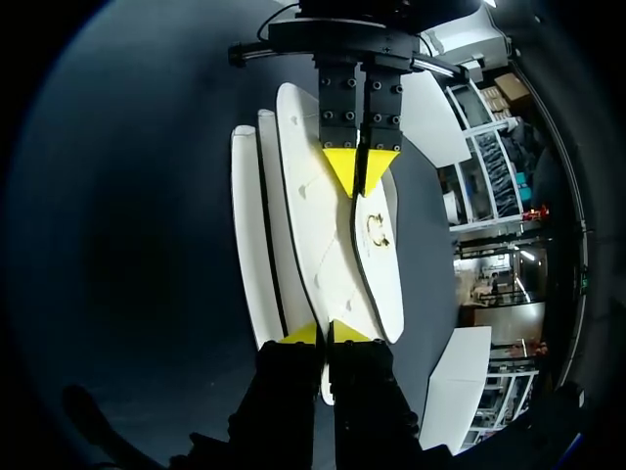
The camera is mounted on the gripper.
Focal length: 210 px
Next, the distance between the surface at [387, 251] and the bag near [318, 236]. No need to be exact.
Somewhere around 0.08 m.
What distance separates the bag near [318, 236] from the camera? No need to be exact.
The camera is 0.12 m from the bag near [318, 236].
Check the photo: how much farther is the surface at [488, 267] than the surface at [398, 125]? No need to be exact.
The gap is 2.87 m.
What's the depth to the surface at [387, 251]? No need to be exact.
Roughly 0.17 m.
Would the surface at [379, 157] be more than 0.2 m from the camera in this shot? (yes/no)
no
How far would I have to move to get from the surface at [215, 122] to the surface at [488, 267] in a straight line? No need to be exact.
The distance is about 4.33 m.
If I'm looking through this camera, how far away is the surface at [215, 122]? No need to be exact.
I'd say 0.13 m.
